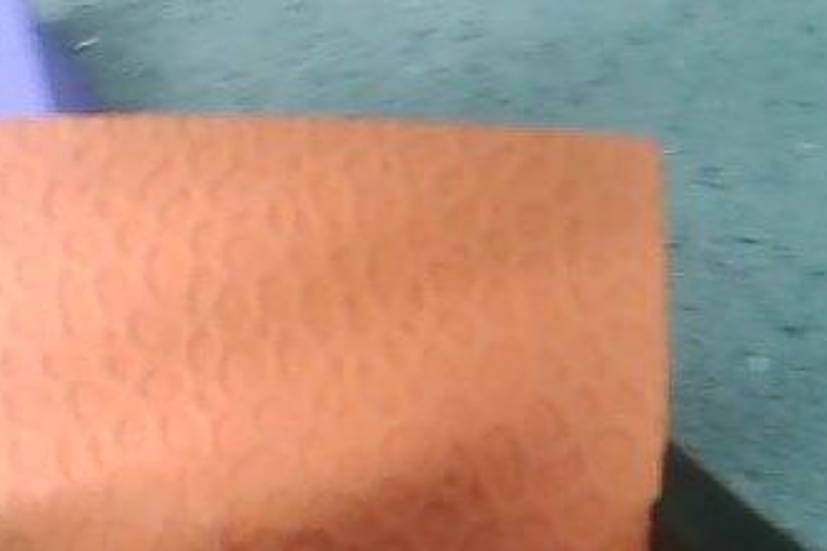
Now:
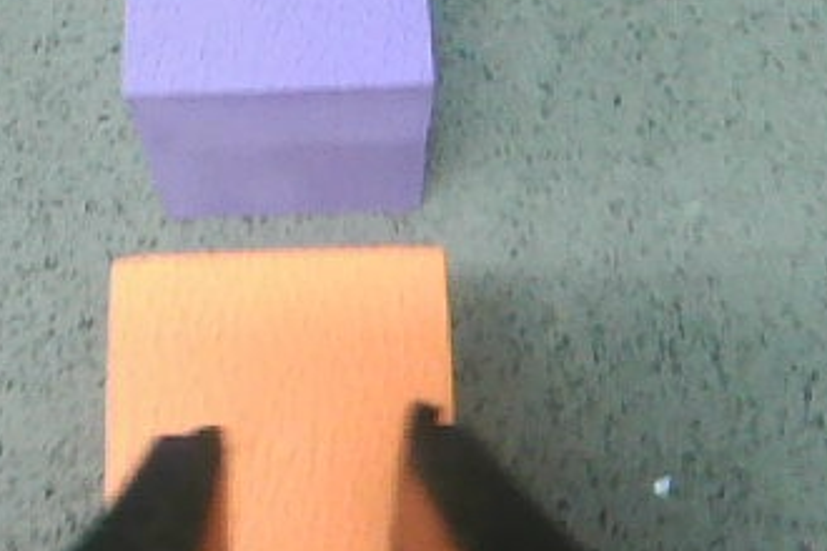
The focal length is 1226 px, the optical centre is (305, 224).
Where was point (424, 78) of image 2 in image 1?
hidden
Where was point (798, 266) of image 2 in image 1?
hidden
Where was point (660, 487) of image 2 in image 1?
hidden
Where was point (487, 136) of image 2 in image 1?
hidden
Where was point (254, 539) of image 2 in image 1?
out of view
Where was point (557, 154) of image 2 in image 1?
hidden
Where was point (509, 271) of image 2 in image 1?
hidden
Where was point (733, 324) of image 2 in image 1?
hidden
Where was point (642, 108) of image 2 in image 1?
hidden
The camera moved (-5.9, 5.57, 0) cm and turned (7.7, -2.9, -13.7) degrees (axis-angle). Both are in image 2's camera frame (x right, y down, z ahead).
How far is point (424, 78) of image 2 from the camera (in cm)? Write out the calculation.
Same point in image 1: hidden, so can't triangulate
Depth: about 23.5 cm
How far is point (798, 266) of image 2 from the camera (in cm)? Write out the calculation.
Same point in image 1: hidden, so can't triangulate
Depth: about 28.0 cm
